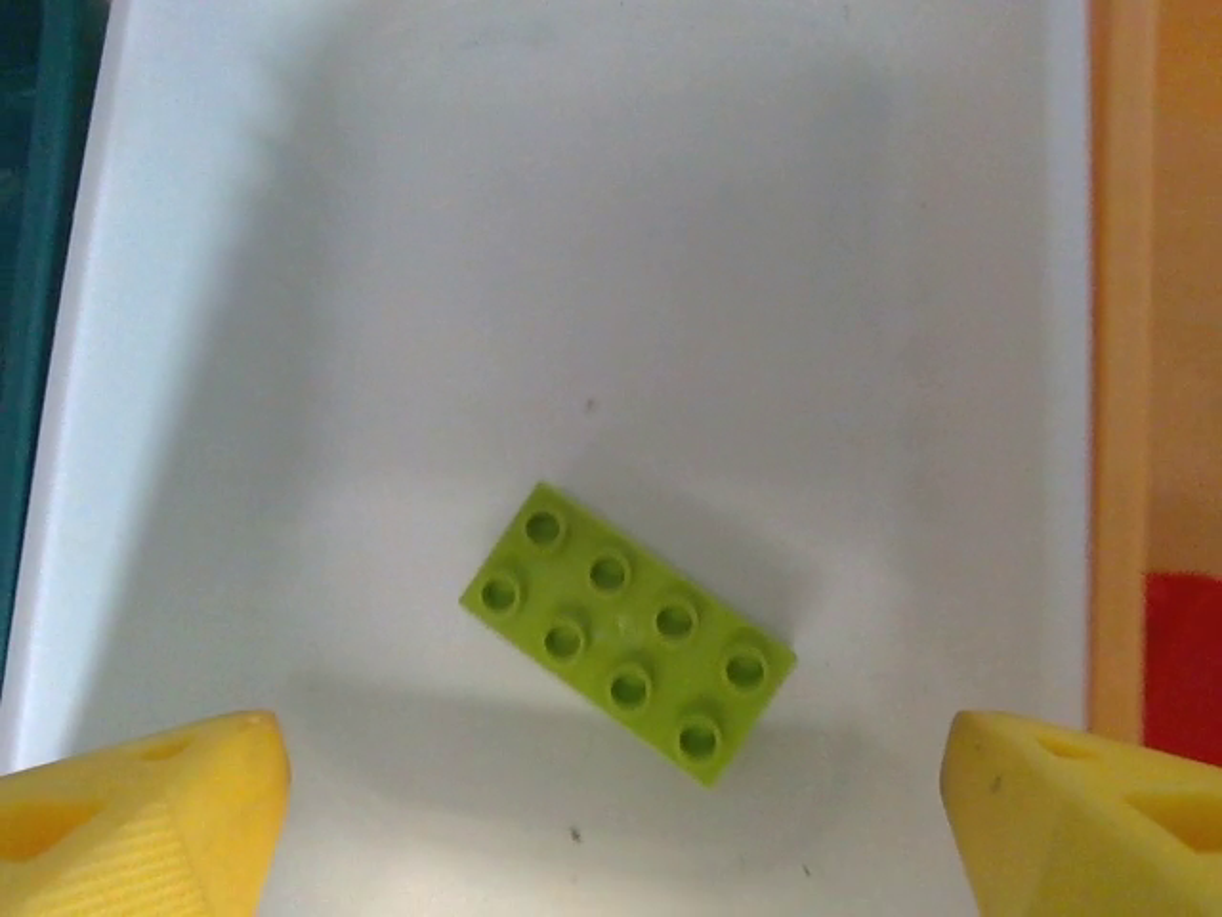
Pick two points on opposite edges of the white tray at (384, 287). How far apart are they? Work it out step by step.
Physical size ≈ 16.3 cm
Opposite edges: (39, 458), (1087, 458)
Apparent size = 1087 − 39 = 1048 px
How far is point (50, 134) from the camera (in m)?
0.133
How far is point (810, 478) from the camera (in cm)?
16.7
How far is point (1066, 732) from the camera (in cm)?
8.3
